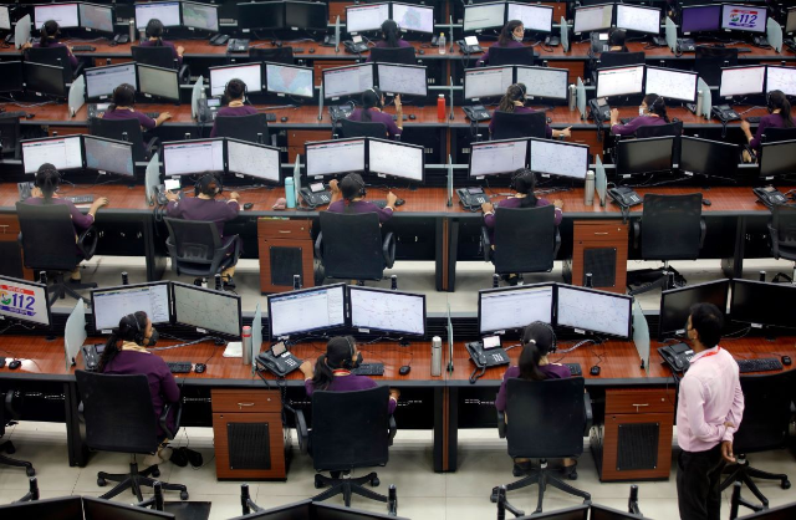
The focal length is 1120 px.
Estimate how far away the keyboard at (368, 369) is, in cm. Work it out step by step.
Edges: (352, 369), (384, 369)
Real size ≈ 19.0 cm
Size in pixels = 384 - 352 = 32 px
Distance = focal length × real size / size in pixels = 1120 × 19.0 / 32 = 665.0 cm
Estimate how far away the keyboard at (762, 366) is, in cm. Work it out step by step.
Edges: (738, 367), (782, 364)
Real size ≈ 26.3 cm
Size in pixels = √((782 - 738)² + (367 - 364)²) = 44 px
Distance = focal length × real size / size in pixels = 1120 × 26.3 / 44 = 669.5 cm
